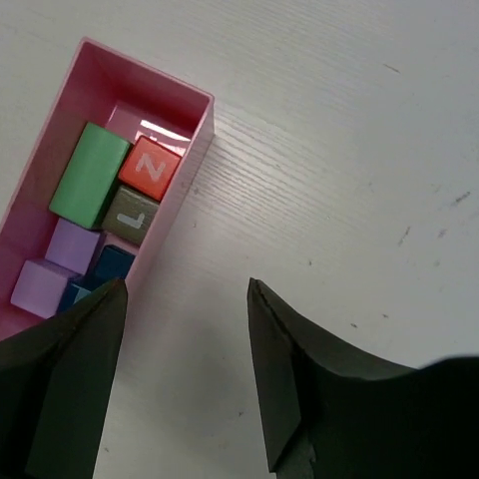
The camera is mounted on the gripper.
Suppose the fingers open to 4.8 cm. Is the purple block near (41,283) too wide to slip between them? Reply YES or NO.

NO

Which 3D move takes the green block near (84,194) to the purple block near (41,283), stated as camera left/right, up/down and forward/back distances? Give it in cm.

Left: 3 cm, down: 5 cm and forward: 0 cm

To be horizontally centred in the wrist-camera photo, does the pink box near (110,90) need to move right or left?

Right

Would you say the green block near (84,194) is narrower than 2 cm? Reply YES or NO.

NO

